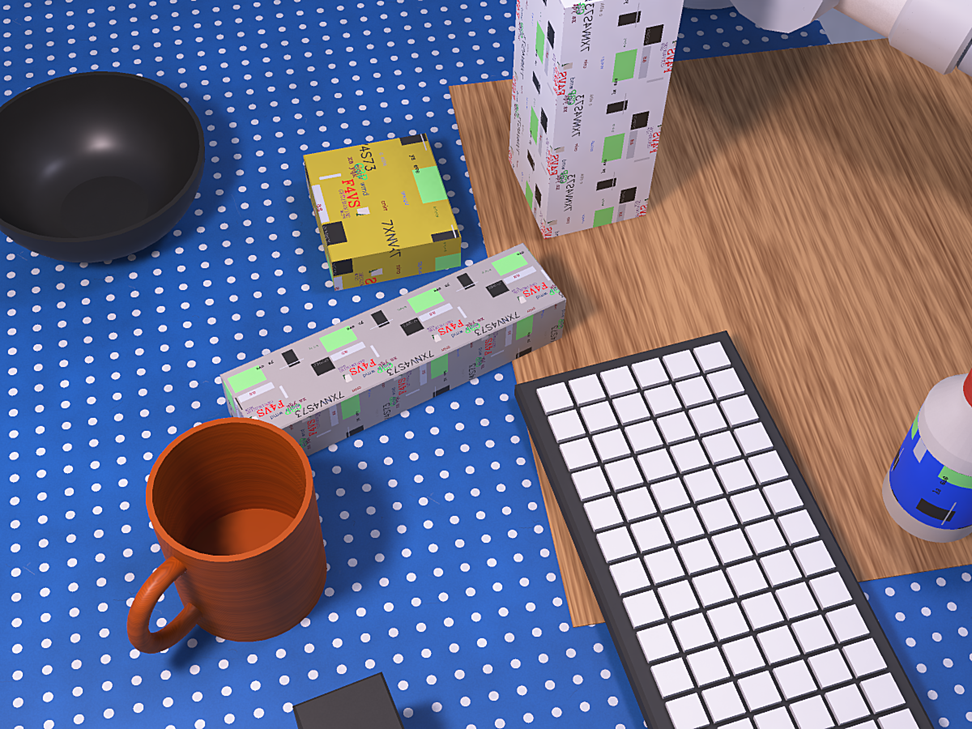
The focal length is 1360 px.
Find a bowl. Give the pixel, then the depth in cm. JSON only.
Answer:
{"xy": [96, 165], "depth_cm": 86.2}

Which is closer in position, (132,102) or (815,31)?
(132,102)

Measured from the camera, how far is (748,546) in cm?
70.3

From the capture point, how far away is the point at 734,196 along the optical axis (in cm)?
86.4

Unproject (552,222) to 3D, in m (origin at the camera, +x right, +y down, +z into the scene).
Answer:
(0.040, -0.087, 0.829)

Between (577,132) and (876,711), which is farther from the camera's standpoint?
(577,132)

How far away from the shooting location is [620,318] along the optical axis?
0.807m

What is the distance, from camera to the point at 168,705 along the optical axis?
2.187ft

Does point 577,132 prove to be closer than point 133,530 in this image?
No

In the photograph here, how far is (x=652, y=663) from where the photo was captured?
66.9cm

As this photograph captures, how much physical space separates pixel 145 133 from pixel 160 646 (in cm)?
35.6

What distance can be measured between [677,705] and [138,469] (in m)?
0.315

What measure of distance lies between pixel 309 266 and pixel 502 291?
0.434 ft

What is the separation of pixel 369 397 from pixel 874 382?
29.2 cm

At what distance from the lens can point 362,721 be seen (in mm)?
609

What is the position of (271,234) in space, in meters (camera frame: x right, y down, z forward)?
(-0.133, -0.080, 0.840)

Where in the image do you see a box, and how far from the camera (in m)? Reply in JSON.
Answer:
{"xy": [382, 211], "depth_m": 0.814}

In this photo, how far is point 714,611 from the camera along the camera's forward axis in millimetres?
682

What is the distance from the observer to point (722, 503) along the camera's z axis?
0.717 metres
